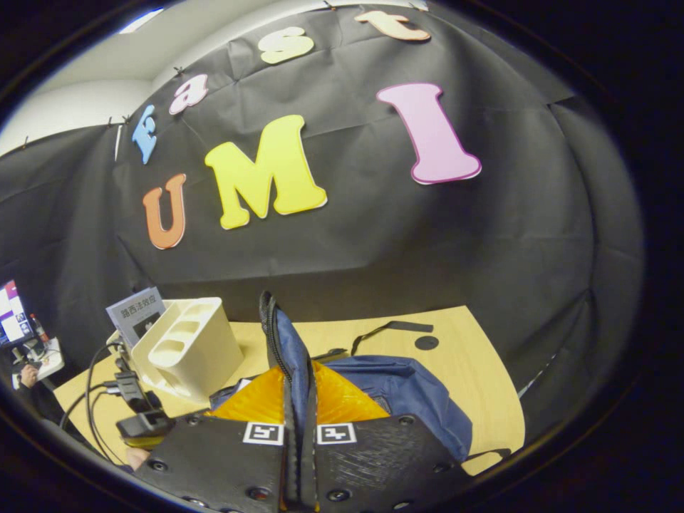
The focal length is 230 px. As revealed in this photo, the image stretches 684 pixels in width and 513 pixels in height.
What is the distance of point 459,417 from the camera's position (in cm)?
22.6

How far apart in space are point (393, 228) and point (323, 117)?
368mm

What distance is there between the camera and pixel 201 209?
2.224ft

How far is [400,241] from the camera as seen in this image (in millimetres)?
531

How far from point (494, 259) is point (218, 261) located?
808mm

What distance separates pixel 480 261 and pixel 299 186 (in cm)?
49.5

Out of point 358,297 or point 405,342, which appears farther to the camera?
point 358,297

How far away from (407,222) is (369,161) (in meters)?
0.18

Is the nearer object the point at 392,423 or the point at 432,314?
the point at 392,423

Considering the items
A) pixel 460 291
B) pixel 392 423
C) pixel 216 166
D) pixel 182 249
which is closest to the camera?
pixel 392 423

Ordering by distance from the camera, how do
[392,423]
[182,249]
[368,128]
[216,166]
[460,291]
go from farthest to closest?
[182,249], [216,166], [460,291], [368,128], [392,423]

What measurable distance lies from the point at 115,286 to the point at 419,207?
141.9cm

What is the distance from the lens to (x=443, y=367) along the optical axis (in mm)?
384

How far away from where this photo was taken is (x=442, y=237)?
508 millimetres

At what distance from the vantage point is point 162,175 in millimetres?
713

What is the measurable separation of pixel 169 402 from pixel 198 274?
1.761 ft

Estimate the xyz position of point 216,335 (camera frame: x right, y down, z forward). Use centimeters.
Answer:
(-25.4, 18.5, 40.7)

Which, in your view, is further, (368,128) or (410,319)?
(410,319)

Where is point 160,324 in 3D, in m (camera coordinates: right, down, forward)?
(-0.441, 0.185, 0.425)

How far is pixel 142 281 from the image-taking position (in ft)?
2.82

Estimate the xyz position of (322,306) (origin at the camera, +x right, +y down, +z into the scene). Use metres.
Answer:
(-0.052, 0.155, 0.637)

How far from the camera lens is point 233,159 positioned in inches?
23.85

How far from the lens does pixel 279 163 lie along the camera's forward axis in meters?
0.57
